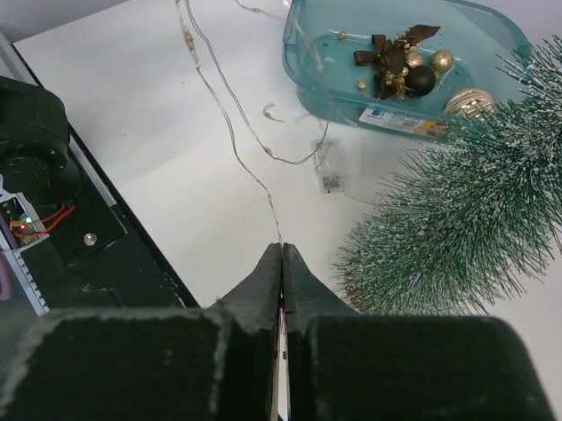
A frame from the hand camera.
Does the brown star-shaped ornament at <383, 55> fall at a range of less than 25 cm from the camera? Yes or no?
no
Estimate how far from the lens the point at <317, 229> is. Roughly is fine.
Close to 45 cm.
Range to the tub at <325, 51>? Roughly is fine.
58 cm or so.
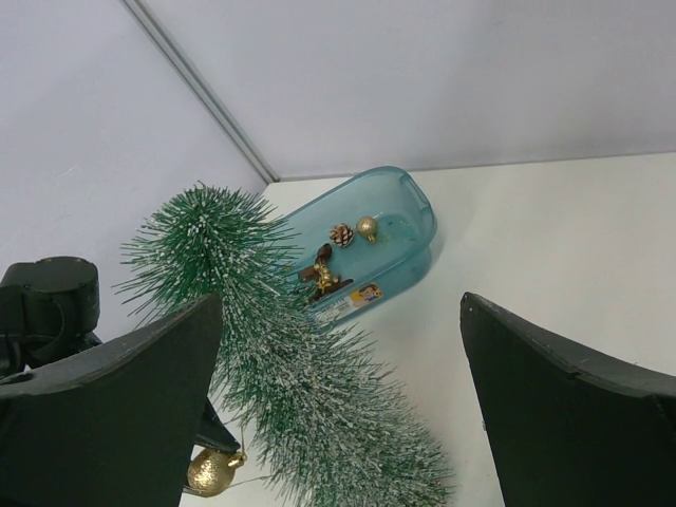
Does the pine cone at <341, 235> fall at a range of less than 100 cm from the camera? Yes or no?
yes
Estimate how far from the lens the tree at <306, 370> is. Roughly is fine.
Close to 24 cm.
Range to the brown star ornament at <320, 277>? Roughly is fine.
69 cm or so.
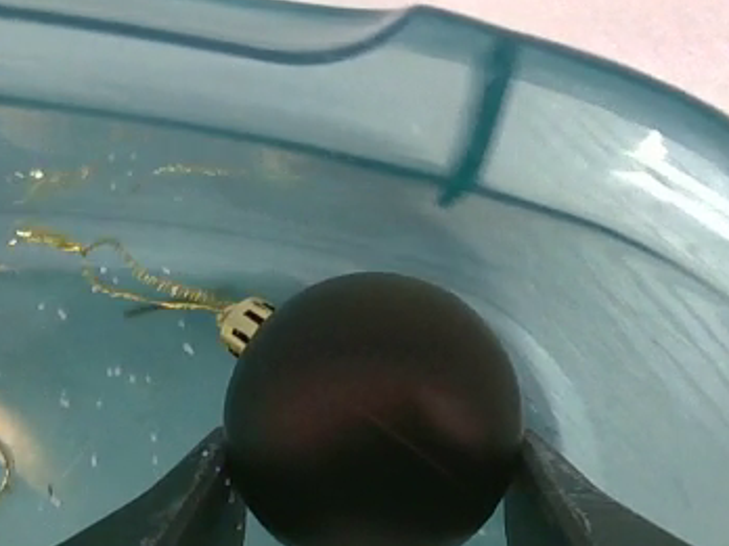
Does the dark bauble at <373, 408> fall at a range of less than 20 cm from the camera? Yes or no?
yes
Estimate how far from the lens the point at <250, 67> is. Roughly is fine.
Close to 9 cm.
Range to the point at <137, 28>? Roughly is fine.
8 cm or so.
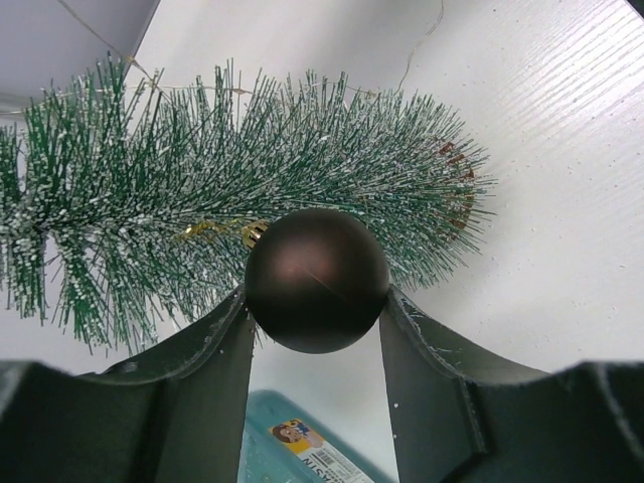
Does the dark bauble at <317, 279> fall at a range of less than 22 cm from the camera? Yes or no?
yes
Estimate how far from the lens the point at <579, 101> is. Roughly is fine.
Close to 25 cm.
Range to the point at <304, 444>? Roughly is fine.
37 cm or so.
